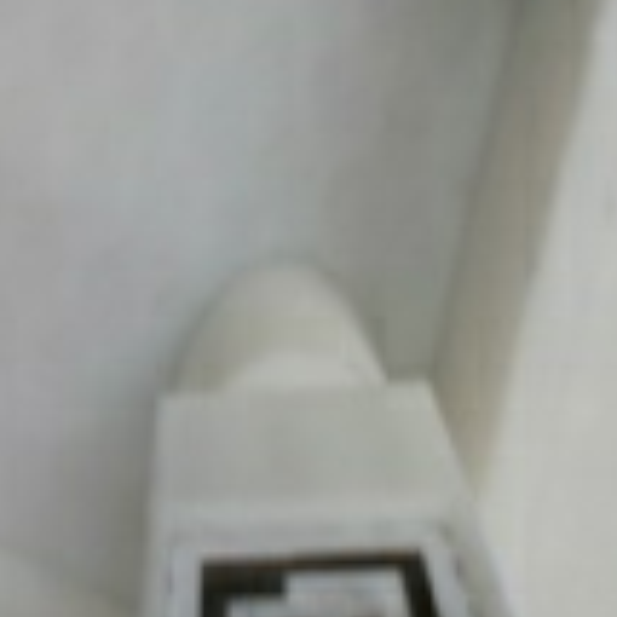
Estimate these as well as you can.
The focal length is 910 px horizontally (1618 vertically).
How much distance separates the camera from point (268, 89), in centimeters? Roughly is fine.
Approximately 12 centimeters
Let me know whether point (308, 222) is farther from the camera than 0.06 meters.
Yep
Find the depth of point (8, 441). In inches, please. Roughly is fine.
Approximately 5 inches
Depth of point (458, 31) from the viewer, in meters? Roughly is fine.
Approximately 0.13 meters
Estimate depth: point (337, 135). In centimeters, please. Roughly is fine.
Approximately 13 centimeters
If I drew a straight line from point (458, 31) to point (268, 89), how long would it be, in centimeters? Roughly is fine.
Approximately 3 centimeters
